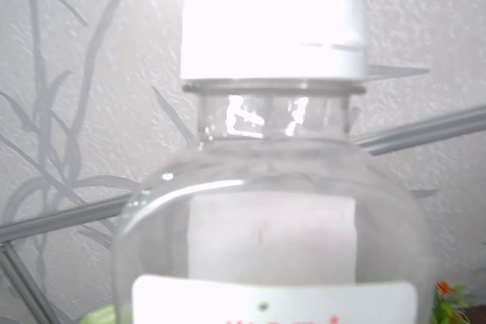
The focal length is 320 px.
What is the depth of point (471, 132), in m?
0.56
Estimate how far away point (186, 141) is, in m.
0.67
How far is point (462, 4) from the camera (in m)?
0.51
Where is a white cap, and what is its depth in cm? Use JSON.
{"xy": [270, 22], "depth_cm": 6.0}
